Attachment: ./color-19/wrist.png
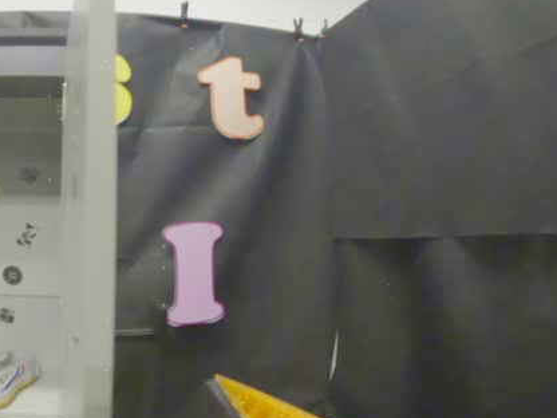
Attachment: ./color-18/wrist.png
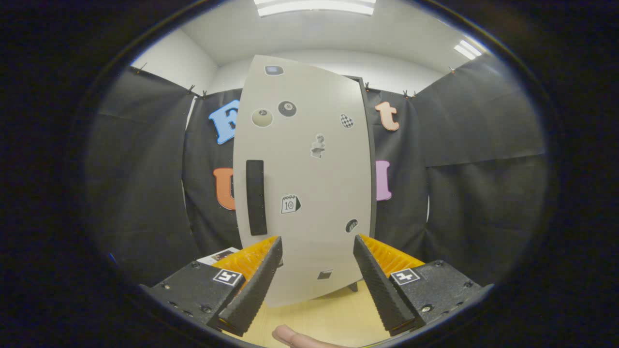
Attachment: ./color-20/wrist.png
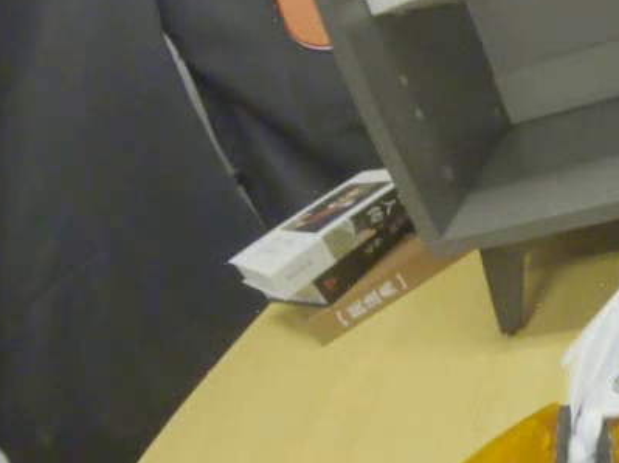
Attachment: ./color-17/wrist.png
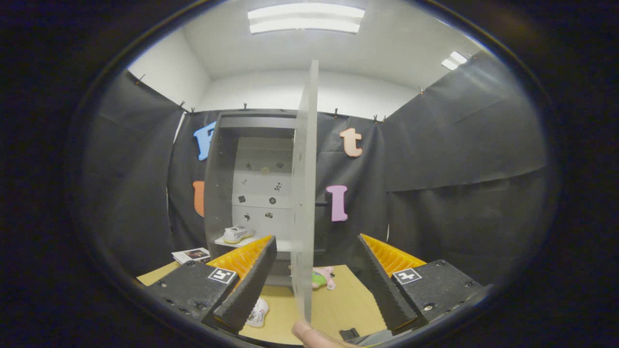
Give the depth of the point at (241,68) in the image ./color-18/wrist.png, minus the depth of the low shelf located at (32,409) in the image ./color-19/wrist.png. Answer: 0.73 m
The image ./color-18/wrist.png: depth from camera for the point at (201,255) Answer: 0.76 m
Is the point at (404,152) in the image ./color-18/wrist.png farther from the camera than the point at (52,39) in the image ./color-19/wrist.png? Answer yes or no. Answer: Yes
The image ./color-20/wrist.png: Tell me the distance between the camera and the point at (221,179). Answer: 1.07 m
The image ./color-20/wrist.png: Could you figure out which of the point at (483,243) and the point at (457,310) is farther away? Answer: The point at (457,310)
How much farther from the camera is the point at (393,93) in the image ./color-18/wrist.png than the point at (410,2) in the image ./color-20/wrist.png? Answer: 0.65 m
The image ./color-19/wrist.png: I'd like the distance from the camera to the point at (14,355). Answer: 0.66 m
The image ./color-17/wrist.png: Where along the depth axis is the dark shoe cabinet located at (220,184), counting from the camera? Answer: 0.63 m
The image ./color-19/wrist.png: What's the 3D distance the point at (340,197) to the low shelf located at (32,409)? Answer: 0.98 m
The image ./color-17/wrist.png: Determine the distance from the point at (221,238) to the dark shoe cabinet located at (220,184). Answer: 0.30 m
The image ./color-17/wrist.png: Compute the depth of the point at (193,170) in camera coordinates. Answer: 0.92 m
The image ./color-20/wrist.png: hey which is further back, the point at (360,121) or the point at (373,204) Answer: The point at (360,121)
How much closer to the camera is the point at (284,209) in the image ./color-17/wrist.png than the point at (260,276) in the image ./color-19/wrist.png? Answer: 0.36 m
